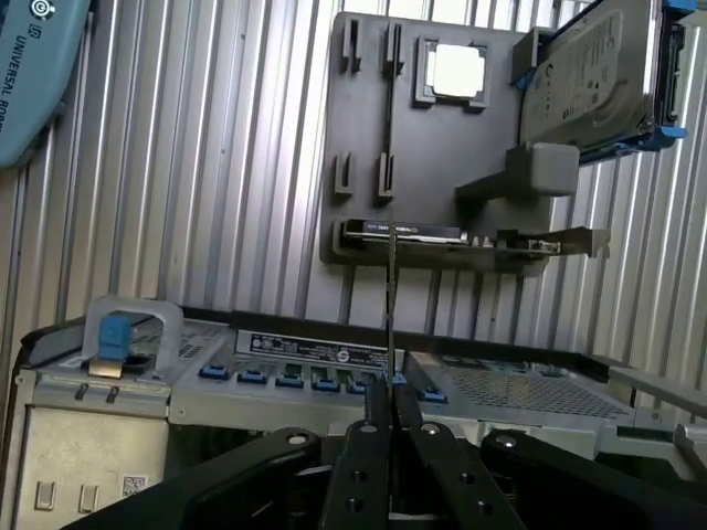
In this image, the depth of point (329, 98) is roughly 373 mm.
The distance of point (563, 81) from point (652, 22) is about 78 mm.
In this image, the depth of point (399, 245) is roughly 328 mm.
